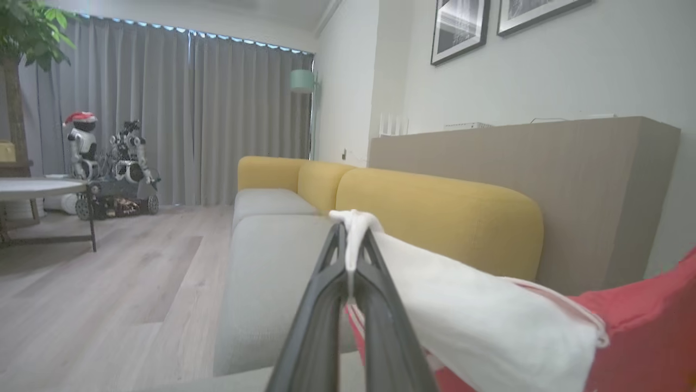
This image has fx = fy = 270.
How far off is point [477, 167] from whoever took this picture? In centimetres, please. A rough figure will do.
106 cm
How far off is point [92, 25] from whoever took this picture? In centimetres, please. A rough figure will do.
270 cm
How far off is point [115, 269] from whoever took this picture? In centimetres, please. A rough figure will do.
150 cm
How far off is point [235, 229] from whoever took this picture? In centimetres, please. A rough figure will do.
145 cm
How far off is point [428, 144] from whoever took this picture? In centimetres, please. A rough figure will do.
135 cm
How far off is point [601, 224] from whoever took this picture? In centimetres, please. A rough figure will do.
68 cm
